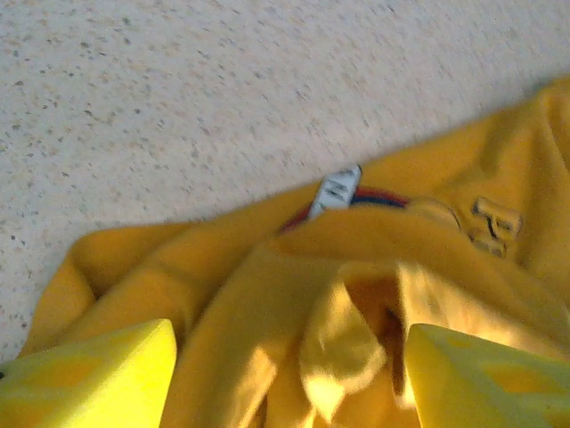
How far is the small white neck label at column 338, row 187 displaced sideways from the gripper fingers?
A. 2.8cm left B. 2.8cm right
B. 2.8cm right
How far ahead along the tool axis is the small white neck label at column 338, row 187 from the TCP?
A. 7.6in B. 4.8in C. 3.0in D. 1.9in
B. 4.8in
